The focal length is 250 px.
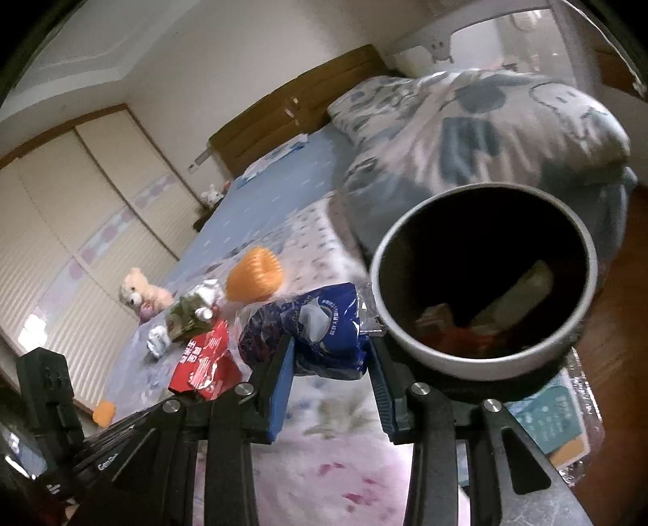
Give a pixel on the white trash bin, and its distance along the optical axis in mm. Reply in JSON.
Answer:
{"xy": [409, 344], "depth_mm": 156}

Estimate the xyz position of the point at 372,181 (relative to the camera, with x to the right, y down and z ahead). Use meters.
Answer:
(0.066, -0.148, 0.361)

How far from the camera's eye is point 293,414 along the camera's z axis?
0.584 ft

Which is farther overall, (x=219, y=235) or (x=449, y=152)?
(x=219, y=235)

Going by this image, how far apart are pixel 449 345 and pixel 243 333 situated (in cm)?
20.5

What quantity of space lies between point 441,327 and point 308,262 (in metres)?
0.186

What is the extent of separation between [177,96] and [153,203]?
1.141 meters

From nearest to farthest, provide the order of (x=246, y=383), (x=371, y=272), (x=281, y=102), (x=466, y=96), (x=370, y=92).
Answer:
(x=246, y=383)
(x=371, y=272)
(x=466, y=96)
(x=370, y=92)
(x=281, y=102)

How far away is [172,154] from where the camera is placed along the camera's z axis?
205.1 centimetres

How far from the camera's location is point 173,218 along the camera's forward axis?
6.671 ft

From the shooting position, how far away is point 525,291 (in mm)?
199

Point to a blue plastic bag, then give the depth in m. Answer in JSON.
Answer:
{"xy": [320, 324], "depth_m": 0.107}

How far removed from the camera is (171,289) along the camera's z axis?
83.5cm

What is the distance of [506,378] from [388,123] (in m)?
0.740

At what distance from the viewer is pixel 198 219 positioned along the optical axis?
2.371 metres

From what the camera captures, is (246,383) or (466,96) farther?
(466,96)

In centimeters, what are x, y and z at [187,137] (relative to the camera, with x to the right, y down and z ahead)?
(-145.1, -143.5, 195.5)

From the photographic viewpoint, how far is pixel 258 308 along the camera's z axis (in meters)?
0.147

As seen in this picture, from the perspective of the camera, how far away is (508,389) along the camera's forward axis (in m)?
0.125
